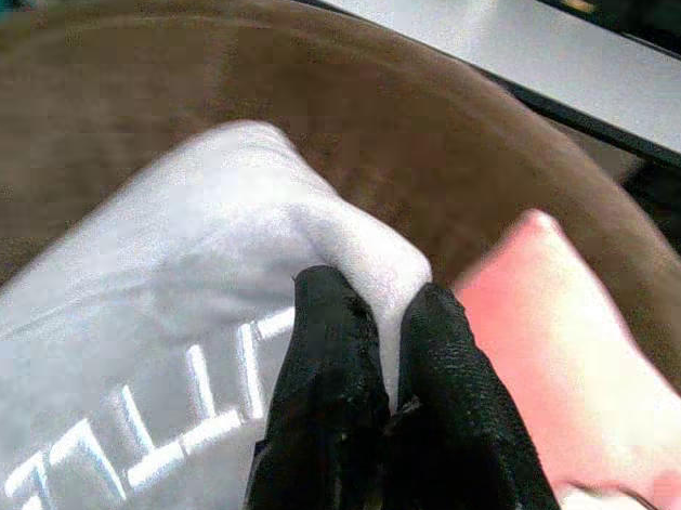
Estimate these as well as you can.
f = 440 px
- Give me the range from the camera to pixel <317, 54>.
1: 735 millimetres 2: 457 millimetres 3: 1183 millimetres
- 2: 457 millimetres
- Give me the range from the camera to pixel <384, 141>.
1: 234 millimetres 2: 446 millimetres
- 2: 446 millimetres
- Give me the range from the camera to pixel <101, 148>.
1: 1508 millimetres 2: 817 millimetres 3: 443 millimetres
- 3: 443 millimetres
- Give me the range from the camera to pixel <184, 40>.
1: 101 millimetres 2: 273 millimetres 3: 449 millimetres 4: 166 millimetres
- 3: 449 millimetres
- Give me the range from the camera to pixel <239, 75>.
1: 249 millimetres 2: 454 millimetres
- 2: 454 millimetres
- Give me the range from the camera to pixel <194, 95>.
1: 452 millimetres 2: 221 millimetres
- 1: 452 millimetres
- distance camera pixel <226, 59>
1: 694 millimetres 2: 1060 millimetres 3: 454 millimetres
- 3: 454 millimetres
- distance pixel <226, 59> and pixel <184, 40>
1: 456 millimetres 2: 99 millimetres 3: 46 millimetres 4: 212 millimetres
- 3: 46 millimetres
